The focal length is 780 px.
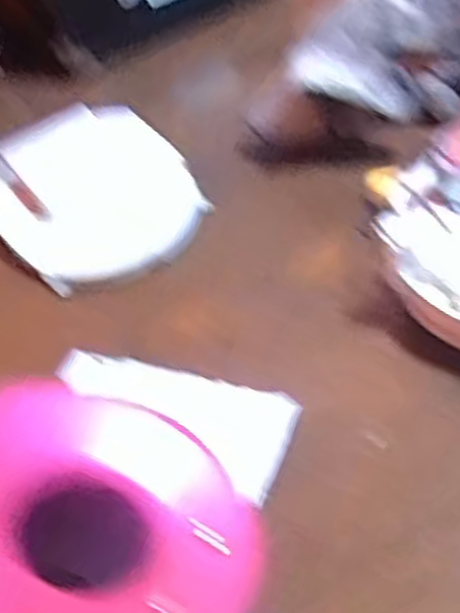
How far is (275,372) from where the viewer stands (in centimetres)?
42.1

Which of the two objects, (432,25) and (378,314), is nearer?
(378,314)

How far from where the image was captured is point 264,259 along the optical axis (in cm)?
49.4

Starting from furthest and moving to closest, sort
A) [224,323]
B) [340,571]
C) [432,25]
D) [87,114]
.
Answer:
[87,114] > [432,25] > [224,323] > [340,571]

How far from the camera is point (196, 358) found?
439mm

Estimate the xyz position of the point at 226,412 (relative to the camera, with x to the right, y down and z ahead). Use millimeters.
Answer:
(-1, 56, 410)

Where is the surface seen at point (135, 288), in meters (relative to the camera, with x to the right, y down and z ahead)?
(-0.056, -0.011, 0.487)

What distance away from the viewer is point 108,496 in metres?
0.193

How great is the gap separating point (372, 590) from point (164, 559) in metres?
0.175

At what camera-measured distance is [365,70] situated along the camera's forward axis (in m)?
0.480

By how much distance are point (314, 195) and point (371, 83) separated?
8.1 centimetres

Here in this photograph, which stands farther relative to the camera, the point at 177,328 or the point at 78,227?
the point at 78,227

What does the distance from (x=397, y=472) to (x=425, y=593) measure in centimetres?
6.0

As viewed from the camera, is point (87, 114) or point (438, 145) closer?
point (438, 145)

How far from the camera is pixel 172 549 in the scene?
0.188 meters

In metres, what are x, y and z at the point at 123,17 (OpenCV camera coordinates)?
(-0.085, -0.239, 0.668)

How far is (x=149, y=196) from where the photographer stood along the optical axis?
0.525 m

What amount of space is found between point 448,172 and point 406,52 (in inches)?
5.16

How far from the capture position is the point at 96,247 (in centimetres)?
50.5

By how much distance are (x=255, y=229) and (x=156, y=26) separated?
0.838 ft

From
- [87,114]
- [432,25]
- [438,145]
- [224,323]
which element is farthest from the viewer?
[87,114]

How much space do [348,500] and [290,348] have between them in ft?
0.328

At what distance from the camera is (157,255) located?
0.502 meters
